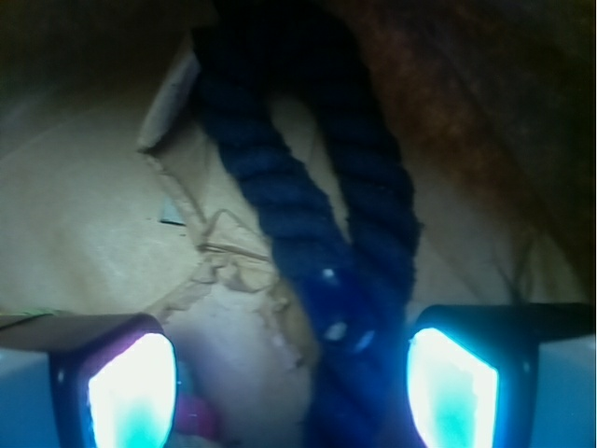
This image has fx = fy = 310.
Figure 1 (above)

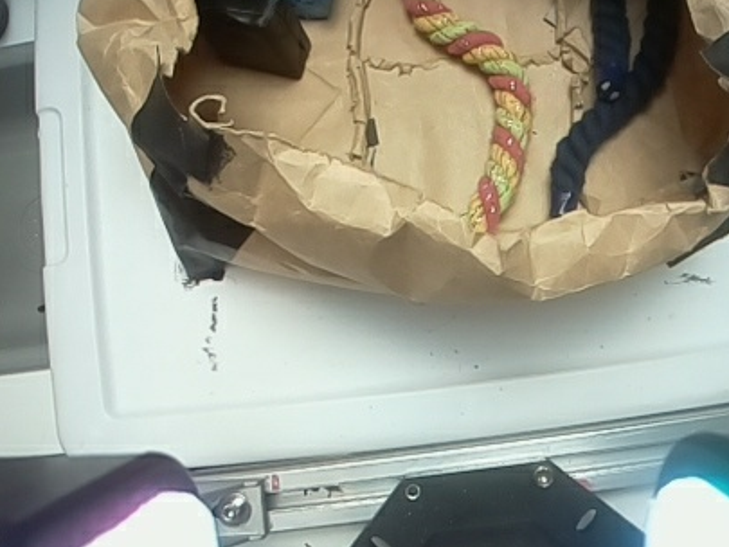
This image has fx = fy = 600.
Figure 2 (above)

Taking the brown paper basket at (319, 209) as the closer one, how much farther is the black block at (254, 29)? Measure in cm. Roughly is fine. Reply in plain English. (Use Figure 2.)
The black block at (254, 29) is more remote from the camera than the brown paper basket at (319, 209) by 8cm.
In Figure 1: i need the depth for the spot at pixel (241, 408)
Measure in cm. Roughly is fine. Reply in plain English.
The range from the camera to the spot at pixel (241, 408) is 8cm.
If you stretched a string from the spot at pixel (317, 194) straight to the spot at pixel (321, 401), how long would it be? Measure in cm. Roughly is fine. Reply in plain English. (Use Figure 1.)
The straight-line distance between the spot at pixel (317, 194) and the spot at pixel (321, 401) is 5cm.
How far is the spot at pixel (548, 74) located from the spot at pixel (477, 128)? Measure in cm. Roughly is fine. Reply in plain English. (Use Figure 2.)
distance from the spot at pixel (548, 74) to the spot at pixel (477, 128) is roughly 5cm
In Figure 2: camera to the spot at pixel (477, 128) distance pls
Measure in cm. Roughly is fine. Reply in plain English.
The distance from the camera to the spot at pixel (477, 128) is 30cm.
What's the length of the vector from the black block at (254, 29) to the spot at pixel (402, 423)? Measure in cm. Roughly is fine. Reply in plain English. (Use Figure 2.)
The distance from the black block at (254, 29) to the spot at pixel (402, 423) is 20cm.
